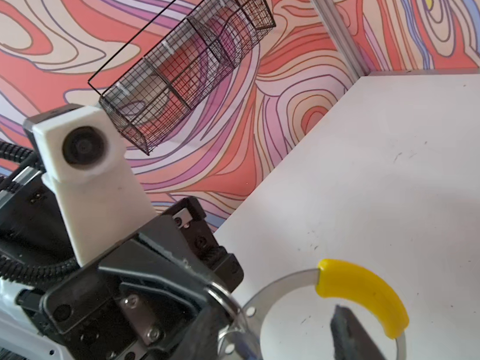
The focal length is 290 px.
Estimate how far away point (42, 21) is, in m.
0.574
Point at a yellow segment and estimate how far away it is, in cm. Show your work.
Pixel: (347, 282)
Edge pixels: (318, 267), (408, 321)
Span in pixels = sqrt((408 - 318)^2 + (321 - 267)^2) = 105 px
True span ≈ 4.8 cm
Distance = focal length * true span / span in pixels = 290 * 4.8 / 105 = 13.3 cm
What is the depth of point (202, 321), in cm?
8.4
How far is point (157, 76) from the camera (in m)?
0.642
